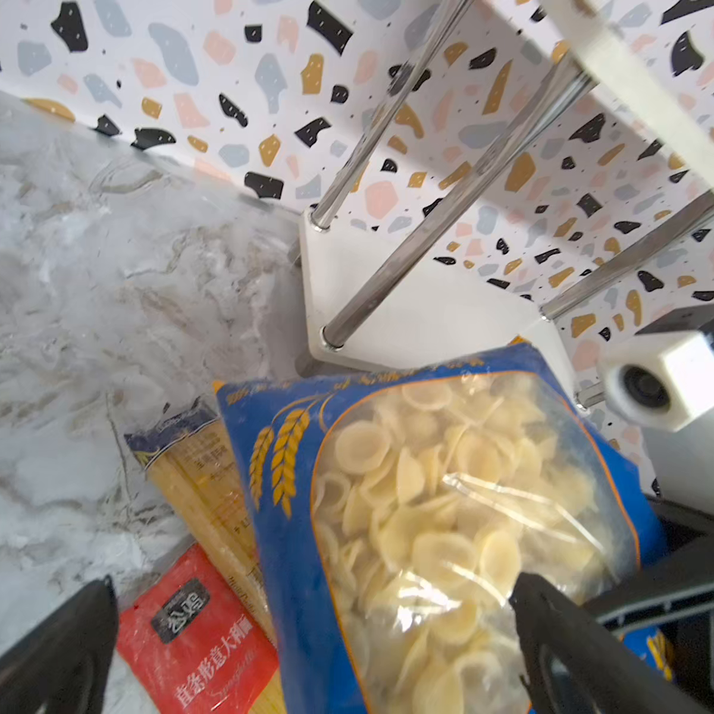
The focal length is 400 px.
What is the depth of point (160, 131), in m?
0.50
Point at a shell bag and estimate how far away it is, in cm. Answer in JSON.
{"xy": [425, 482], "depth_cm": 15.1}
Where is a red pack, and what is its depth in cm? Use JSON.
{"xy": [195, 648], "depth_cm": 26.6}
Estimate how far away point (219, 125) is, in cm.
50.0
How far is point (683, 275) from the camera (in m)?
0.70
